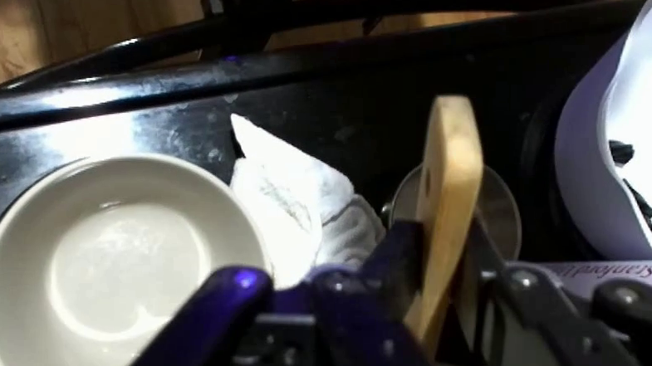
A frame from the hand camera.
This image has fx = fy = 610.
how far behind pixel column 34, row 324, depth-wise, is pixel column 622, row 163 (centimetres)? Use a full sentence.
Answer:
Taking pixel column 34, row 324 as the reference, pixel column 622, row 163 is farther away by 17.6 cm.
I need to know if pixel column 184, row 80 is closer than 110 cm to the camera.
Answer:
Yes.
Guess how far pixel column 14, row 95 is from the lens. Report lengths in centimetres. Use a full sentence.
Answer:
Pixel column 14, row 95 appears at a camera distance of 41.3 cm.
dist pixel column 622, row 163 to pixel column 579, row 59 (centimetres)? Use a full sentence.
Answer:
In the real scene, pixel column 622, row 163 and pixel column 579, row 59 are separated by 10.6 cm, point to point.
